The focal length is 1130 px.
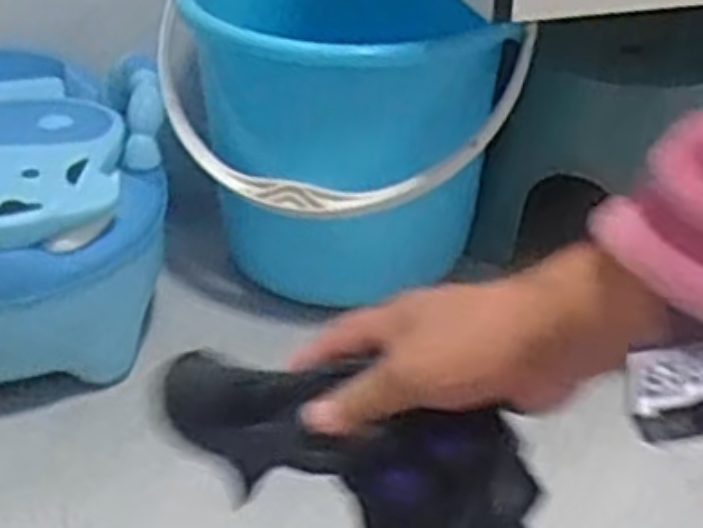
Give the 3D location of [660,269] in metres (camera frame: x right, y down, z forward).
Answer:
(0.114, 0.002, 0.415)

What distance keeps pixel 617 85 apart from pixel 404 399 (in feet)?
2.148

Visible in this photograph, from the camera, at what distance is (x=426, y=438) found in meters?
0.495

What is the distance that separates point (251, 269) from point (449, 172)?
25.5cm

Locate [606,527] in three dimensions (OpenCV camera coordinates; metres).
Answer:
(0.193, 0.198, 0.856)

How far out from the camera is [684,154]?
413 millimetres

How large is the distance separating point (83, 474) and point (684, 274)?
0.648 meters

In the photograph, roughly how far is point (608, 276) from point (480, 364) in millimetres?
78

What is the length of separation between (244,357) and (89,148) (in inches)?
9.78

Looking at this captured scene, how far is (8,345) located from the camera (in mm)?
960

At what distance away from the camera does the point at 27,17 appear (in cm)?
126.3

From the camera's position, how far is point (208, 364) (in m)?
0.587

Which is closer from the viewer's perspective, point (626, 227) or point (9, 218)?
point (626, 227)

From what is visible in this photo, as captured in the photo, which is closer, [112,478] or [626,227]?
[626,227]

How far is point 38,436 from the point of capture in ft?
3.185

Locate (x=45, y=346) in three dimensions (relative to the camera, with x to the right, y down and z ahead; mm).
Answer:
(-262, 71, 974)

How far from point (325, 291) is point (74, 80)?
1.102ft

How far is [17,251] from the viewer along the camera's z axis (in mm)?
916

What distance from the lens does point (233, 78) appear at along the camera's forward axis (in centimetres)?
104.6

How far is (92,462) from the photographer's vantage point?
0.942m
